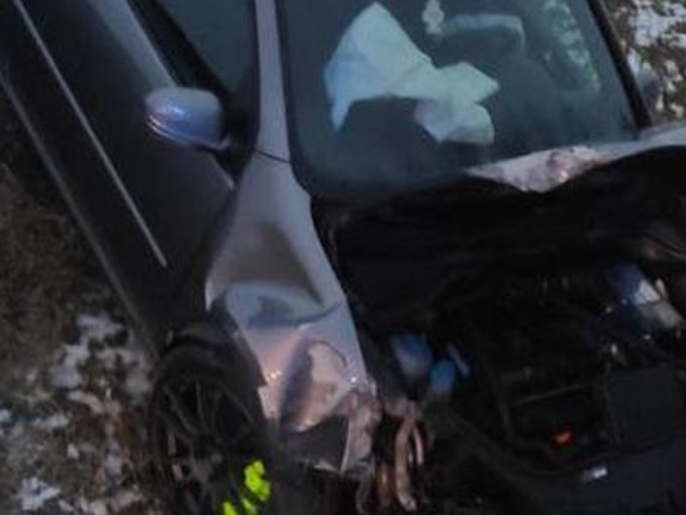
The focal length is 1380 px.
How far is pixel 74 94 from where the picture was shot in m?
4.70

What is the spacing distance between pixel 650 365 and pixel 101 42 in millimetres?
2018

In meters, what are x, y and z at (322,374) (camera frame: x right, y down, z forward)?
(-0.06, 0.31, 3.69)

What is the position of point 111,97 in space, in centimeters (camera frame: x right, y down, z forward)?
(-77, -53, 451)

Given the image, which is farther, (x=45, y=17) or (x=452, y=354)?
(x=45, y=17)

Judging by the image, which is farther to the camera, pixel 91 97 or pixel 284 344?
pixel 91 97

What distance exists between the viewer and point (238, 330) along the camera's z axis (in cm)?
386

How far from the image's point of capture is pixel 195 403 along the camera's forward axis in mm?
4030

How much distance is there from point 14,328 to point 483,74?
1.87 metres

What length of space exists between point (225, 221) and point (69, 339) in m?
1.14

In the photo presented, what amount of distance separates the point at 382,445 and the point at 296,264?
54cm

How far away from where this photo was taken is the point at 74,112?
186 inches

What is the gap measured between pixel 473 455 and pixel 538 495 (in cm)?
19

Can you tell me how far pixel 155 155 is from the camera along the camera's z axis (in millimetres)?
4354

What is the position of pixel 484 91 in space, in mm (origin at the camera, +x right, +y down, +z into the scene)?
(440, -519, 4313)

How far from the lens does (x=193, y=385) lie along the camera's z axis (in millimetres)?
4025

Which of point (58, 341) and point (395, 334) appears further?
point (58, 341)

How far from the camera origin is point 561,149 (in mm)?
3652

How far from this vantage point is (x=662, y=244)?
14.3 ft

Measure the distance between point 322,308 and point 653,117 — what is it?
1.64 meters

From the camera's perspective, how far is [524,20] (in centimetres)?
463
